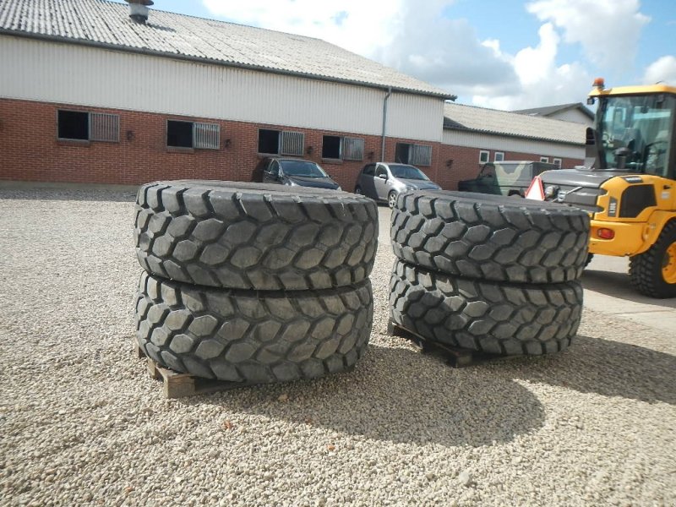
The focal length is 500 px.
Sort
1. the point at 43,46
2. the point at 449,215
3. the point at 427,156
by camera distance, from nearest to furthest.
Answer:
the point at 449,215, the point at 43,46, the point at 427,156

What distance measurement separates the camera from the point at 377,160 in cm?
2148

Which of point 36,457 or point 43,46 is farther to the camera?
point 43,46

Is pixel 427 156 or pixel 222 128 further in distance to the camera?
pixel 427 156

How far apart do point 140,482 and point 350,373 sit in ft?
5.04

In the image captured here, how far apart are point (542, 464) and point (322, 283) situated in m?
1.45

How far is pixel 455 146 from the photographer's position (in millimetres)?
25969

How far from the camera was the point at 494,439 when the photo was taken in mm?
2641

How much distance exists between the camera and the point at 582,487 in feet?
7.54

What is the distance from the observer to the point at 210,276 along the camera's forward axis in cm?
275

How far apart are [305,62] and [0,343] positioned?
19.8 meters

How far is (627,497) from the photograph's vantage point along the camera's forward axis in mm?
2252

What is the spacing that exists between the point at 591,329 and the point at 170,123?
18320mm

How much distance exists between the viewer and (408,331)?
4.03 meters

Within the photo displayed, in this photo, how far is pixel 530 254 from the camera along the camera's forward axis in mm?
3504

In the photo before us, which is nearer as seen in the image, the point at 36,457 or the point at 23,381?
the point at 36,457

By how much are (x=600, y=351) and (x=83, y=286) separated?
4.95 meters

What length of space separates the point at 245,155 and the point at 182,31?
654 centimetres

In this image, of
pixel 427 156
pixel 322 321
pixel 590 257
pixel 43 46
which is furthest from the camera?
pixel 427 156

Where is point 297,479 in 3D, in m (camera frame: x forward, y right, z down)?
(2.21, -0.18, 0.99)

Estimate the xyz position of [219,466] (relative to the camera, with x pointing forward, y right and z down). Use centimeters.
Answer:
(224, -53, 95)

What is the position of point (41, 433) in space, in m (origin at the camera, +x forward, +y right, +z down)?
(2.40, -1.42, 0.86)

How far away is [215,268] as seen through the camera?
2.74 metres
